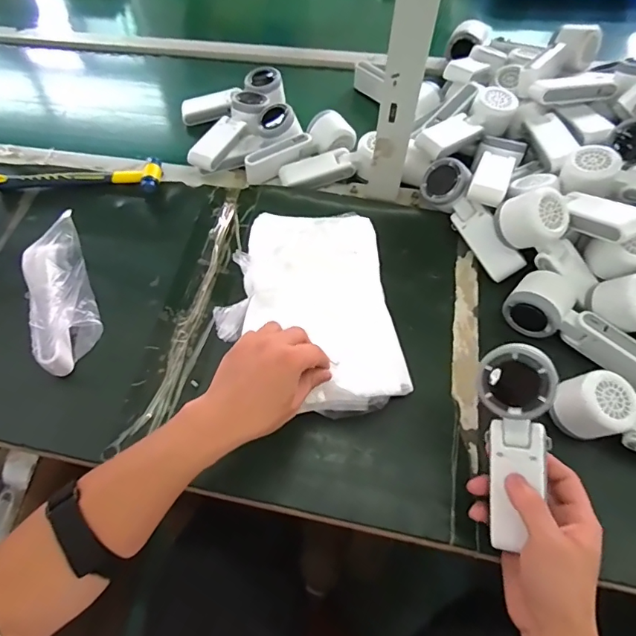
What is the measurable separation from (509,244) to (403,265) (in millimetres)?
119

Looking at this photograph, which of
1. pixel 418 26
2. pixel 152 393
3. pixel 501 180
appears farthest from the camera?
pixel 501 180

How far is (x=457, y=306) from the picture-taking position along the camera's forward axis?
566mm

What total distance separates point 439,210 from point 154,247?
1.235 ft

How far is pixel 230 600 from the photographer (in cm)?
68.0

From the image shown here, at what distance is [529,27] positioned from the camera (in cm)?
105.3

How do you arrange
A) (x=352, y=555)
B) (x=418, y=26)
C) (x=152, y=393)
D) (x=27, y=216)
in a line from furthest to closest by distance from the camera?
1. (x=352, y=555)
2. (x=27, y=216)
3. (x=152, y=393)
4. (x=418, y=26)

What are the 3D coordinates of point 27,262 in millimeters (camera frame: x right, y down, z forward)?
(-343, -64, 519)

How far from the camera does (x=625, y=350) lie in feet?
1.65

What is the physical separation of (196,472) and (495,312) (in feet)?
1.25

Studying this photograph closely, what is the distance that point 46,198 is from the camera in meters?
0.65

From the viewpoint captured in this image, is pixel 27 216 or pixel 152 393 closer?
pixel 152 393

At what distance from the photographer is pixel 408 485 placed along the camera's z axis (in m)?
0.46

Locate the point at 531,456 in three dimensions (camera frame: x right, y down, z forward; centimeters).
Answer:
(17.0, 11.2, 39.1)

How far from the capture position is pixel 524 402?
38.2 cm

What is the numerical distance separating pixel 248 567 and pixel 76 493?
0.45m

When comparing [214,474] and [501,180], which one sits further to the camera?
[501,180]

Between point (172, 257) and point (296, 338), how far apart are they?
0.27 m

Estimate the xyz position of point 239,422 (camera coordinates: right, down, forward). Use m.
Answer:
(-0.064, 0.084, 0.368)

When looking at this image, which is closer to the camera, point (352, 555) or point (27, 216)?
point (27, 216)

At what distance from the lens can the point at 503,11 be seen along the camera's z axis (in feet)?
3.45

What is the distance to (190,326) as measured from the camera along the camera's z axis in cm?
54.3

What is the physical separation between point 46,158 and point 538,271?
711 mm
